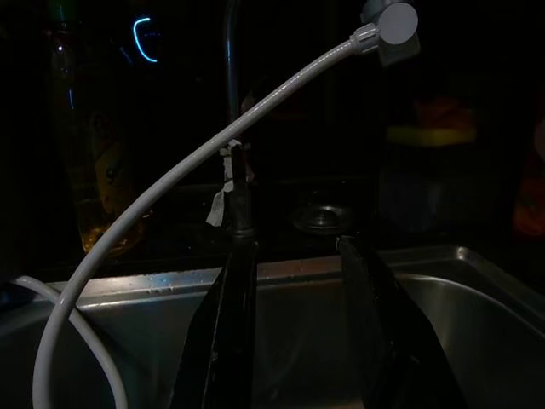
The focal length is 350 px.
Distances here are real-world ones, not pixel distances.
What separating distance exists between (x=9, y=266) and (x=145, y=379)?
180 mm

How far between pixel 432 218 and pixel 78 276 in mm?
359

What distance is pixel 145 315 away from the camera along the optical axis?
1.157 ft

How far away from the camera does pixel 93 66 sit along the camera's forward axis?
333 millimetres

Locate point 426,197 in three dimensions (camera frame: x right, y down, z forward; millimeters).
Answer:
(179, 0, 387)

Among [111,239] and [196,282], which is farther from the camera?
[196,282]

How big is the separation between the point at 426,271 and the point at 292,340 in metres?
0.164

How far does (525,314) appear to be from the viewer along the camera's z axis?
0.294 m

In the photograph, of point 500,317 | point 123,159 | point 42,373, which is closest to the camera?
point 42,373

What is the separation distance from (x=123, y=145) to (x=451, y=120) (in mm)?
354

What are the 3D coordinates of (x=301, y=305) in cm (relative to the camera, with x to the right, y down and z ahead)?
(3.3, 11.6, 36.6)

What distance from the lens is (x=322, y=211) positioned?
42.9 centimetres

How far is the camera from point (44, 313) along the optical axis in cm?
33.7

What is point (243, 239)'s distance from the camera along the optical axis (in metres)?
0.403

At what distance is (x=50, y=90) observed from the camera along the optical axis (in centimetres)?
32.1

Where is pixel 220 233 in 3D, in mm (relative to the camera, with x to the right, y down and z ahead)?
(-60, 44, 419)

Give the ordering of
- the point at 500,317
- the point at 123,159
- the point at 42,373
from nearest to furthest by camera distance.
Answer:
1. the point at 42,373
2. the point at 500,317
3. the point at 123,159

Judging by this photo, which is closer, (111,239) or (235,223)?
(111,239)

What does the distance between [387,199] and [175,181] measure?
0.272 metres

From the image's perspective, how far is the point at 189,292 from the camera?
35.9 centimetres

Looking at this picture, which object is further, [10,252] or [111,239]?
[10,252]

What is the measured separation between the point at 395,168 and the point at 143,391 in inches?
14.95

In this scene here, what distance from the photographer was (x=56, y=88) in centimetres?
32.1
